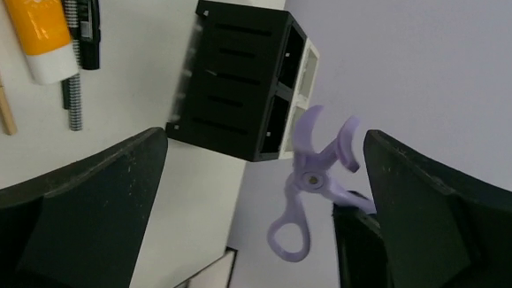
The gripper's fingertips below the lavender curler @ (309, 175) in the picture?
no
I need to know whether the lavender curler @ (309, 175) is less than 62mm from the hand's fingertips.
yes
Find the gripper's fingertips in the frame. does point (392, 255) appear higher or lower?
lower
